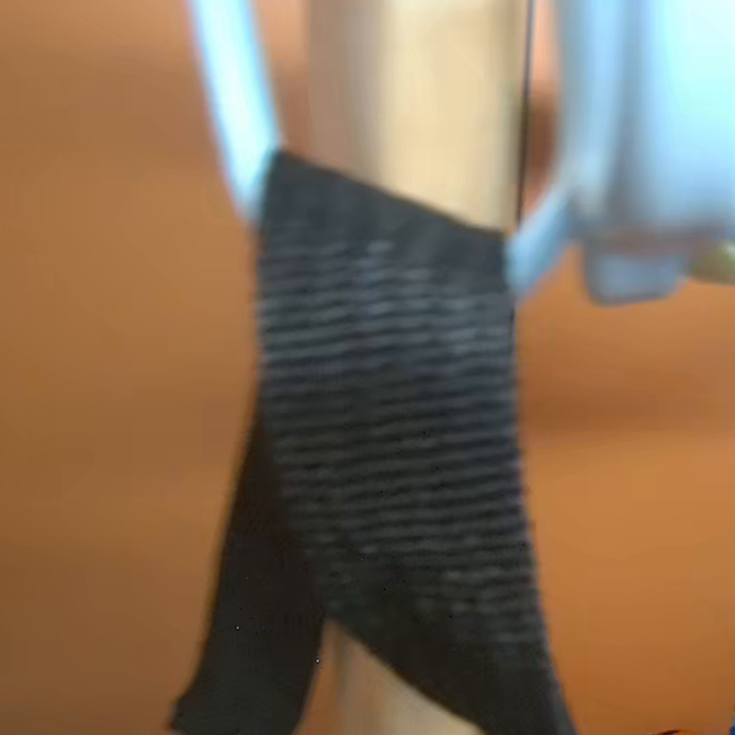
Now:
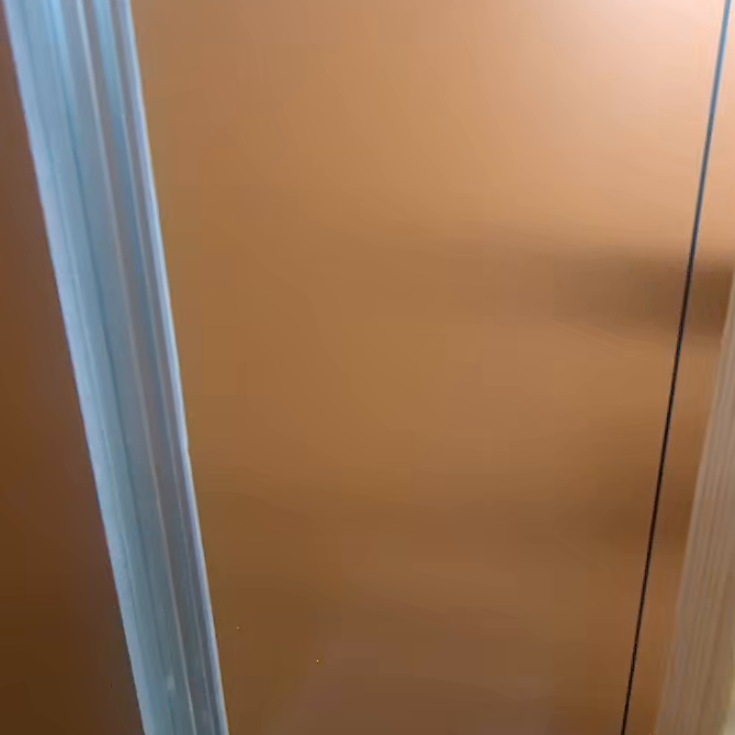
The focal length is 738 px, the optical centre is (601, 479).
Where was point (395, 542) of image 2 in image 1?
[6, 512]
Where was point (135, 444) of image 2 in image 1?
out of view
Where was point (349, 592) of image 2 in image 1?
out of view
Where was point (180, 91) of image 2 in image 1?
out of view
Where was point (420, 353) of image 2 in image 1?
out of view
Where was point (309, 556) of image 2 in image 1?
out of view
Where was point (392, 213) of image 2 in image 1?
out of view
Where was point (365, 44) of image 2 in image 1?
out of view
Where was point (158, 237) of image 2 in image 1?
out of view
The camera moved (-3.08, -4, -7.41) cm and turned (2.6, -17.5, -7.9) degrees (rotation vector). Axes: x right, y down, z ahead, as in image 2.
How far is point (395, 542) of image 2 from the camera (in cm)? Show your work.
Match in image 1: (6, 512)
Lens distortion: small
Corrected for the turn = (6, 512) rotated by (-2.6, 17.5, 7.9) degrees = (310, 483)
Parallax in x = 310 - 395 = -85 px
Pixels from centre = 310 - 601 = -291 px
Depth = (focal length * move right - pixels from centre * move ahead) / parallax = (738 * (-3.08) - (-291) * (-7.41)) / (-85) = (-2273.04 - 2156.31) / (-85) = -4429.35 / (-85) = 52.1 cm
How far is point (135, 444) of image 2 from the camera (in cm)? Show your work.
Match in image 1: out of view, so can't triangulate
Depth ≈ 47.2 cm
